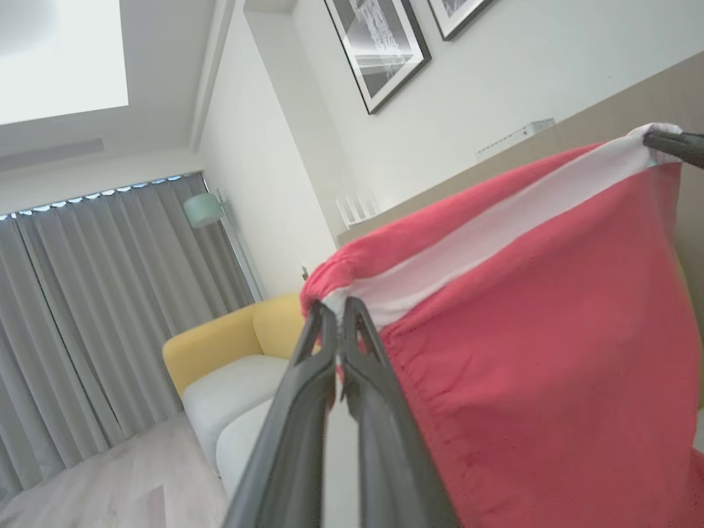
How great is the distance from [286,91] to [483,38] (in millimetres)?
1071

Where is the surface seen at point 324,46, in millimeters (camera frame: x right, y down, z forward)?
(-146, -1150, 1915)

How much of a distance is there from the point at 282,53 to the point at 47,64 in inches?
54.20

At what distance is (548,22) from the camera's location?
3.559 ft

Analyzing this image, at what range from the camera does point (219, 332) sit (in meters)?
2.56

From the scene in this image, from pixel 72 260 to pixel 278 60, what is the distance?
2476 millimetres

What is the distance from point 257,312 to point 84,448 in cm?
191.8

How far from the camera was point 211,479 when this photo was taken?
1669 mm

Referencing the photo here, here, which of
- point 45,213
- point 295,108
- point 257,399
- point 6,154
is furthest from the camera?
point 45,213

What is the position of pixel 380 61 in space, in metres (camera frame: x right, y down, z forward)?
(0.126, -0.884, 1.589)

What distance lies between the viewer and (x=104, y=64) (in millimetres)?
2132

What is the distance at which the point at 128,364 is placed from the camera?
2984mm

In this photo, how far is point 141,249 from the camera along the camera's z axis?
3222mm

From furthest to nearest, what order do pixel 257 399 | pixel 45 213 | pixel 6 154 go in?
pixel 45 213 > pixel 6 154 > pixel 257 399

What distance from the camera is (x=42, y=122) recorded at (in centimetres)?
239.5

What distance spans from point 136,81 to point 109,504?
104.39 inches

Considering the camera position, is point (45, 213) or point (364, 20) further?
point (45, 213)

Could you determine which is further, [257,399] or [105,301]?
[105,301]

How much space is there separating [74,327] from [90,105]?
177.6 cm

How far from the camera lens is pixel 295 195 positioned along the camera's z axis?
2104mm

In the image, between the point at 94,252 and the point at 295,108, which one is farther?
the point at 94,252

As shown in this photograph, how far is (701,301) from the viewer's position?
750 millimetres

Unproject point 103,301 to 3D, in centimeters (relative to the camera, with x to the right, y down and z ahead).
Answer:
(-217.6, 32.9, 298.9)
